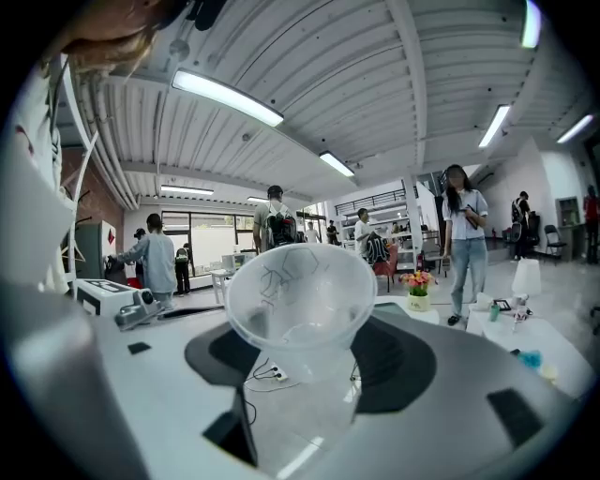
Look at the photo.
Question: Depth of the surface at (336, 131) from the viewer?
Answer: Roughly 2.09 m

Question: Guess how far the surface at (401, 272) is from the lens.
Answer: Roughly 3.39 m

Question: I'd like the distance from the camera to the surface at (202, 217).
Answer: Roughly 4.41 m

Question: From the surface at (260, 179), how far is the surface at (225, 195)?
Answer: Roughly 1.57 m

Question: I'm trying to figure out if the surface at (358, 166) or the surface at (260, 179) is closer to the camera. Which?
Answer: The surface at (358, 166)

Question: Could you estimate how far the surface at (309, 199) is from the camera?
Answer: Roughly 5.34 m

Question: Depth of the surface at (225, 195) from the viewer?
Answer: Roughly 4.19 m

